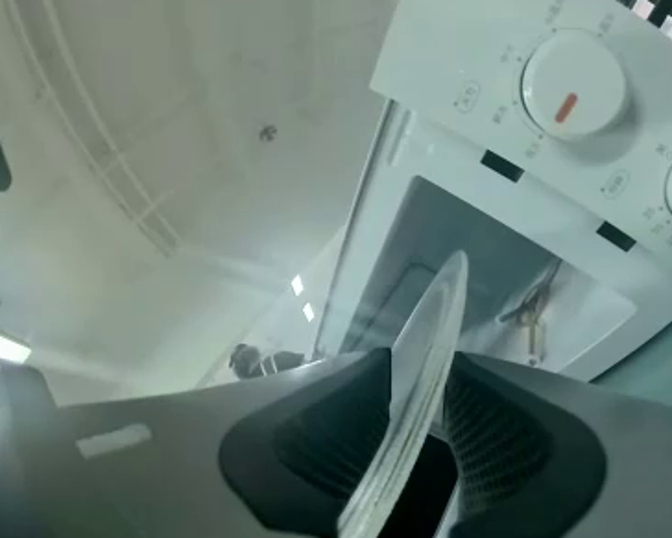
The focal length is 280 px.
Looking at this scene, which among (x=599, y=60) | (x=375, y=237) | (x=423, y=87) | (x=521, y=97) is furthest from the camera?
(x=375, y=237)

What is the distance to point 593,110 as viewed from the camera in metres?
0.05

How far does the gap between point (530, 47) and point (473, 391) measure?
0.13m

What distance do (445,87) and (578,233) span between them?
4.26 inches

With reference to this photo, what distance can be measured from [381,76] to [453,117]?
0.04m

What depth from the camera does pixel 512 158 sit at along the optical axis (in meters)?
0.09

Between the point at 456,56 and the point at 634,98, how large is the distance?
0.235 feet

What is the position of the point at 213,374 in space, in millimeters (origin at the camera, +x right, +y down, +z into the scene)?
(-1134, 960, 2590)

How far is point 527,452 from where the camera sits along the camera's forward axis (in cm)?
5.8

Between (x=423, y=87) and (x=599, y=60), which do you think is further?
(x=423, y=87)

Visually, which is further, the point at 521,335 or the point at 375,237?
the point at 521,335

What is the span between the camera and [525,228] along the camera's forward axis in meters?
0.13

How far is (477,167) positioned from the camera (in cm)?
13.0

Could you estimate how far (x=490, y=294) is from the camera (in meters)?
0.45

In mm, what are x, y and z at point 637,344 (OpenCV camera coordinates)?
(198, 66, 121)

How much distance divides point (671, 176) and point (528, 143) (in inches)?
2.47

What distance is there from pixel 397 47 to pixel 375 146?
0.07m

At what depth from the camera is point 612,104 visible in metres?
0.05

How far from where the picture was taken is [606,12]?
0.04m

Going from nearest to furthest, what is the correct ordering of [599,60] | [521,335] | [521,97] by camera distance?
[599,60] → [521,97] → [521,335]

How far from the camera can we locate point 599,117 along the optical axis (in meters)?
0.05

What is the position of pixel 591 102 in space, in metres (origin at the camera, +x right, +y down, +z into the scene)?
(0.077, -0.050, 0.052)

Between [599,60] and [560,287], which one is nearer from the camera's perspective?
[599,60]
